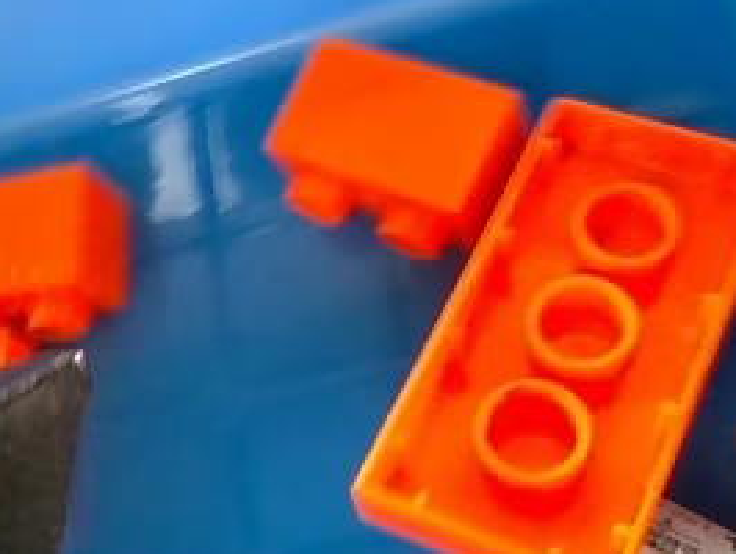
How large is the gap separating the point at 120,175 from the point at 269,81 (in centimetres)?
2.9

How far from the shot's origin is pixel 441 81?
155 mm

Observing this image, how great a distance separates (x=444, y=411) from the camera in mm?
132

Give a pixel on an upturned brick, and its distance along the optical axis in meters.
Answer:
(568, 355), 0.131 meters

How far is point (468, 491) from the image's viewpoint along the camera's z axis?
0.418 feet

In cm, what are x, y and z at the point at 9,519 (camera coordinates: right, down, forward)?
(-2.7, 1.8, 7.9)

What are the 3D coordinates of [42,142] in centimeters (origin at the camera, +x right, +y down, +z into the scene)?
(-5.5, -2.3, 18.4)

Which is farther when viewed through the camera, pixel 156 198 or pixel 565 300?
pixel 156 198

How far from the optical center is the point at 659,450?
0.405 feet

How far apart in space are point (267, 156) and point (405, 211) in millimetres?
30

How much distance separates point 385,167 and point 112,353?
5.3cm

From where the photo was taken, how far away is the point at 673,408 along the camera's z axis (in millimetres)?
126

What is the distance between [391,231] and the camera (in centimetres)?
15.8

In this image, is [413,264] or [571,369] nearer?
[571,369]

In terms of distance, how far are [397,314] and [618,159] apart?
39 mm

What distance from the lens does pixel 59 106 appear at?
0.183 meters

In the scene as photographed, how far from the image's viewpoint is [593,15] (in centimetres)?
16.9
